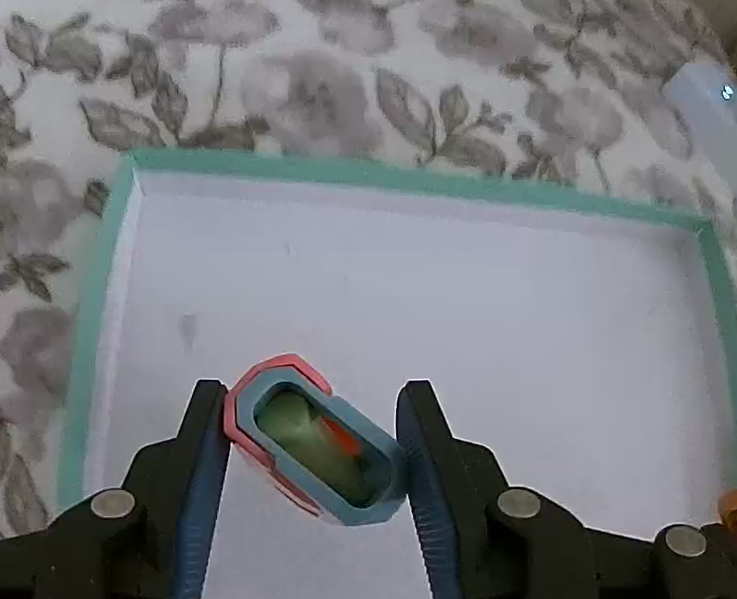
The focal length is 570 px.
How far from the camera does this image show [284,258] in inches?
9.47

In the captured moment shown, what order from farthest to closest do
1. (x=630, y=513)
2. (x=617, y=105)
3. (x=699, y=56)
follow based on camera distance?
(x=699, y=56), (x=617, y=105), (x=630, y=513)

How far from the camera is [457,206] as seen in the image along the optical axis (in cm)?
25.7

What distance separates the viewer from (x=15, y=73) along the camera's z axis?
0.817 feet

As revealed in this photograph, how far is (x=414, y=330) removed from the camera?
0.792 feet

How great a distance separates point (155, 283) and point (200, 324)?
0.026 m

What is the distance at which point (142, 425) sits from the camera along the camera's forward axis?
0.666ft

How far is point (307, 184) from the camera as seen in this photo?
23.9cm

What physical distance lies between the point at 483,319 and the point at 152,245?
0.147 m

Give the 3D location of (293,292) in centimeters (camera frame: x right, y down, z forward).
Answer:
(-3.1, -0.3, 23.6)

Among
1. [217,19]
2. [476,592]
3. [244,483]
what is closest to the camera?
[476,592]

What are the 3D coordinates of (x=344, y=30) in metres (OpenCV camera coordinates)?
(-0.012, -0.154, 0.304)

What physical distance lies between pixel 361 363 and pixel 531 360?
0.078m

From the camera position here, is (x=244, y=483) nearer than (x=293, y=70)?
Yes

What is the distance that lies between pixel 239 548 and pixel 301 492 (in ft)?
0.365

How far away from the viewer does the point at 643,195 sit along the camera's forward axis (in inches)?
12.12

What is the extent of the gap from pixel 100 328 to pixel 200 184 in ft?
0.250

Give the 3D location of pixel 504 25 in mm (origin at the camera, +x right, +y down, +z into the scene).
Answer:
(93, -176, 337)

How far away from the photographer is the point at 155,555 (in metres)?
0.072

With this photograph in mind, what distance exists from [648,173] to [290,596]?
0.299m

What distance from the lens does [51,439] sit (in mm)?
195

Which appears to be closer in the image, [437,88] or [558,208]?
[558,208]
